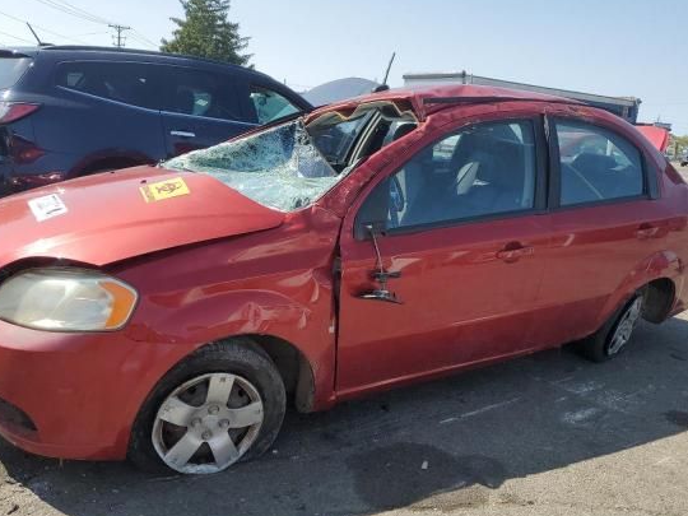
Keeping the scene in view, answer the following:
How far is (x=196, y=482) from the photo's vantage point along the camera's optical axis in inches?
105

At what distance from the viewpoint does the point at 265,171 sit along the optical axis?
3.41 m

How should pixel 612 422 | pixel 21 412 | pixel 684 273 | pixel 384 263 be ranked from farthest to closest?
pixel 684 273 > pixel 612 422 > pixel 384 263 > pixel 21 412

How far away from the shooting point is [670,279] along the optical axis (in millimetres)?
4426

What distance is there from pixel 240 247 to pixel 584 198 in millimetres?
2191

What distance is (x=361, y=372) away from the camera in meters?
3.07

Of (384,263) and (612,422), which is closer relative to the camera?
(384,263)

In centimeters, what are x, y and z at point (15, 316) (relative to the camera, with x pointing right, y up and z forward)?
(-121, -22, 236)

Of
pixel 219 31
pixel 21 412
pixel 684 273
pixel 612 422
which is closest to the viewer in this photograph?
pixel 21 412

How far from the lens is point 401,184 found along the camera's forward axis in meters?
3.09

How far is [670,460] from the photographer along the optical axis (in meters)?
3.20

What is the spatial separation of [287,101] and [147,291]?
461 cm

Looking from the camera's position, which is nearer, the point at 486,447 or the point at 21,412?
the point at 21,412

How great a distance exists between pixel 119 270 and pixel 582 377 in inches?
121

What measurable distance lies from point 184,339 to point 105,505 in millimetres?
728

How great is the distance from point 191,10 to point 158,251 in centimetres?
5580

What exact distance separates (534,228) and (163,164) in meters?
2.15

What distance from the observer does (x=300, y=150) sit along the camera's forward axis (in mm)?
3518

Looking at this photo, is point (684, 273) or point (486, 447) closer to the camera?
point (486, 447)

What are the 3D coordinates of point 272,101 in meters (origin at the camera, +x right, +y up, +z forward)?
(-0.74, 1.60, 6.62)

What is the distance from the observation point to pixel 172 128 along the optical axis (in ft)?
18.6

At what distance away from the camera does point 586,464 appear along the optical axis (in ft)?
10.1

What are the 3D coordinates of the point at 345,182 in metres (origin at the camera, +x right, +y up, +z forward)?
(0.01, 0.34, 2.96)
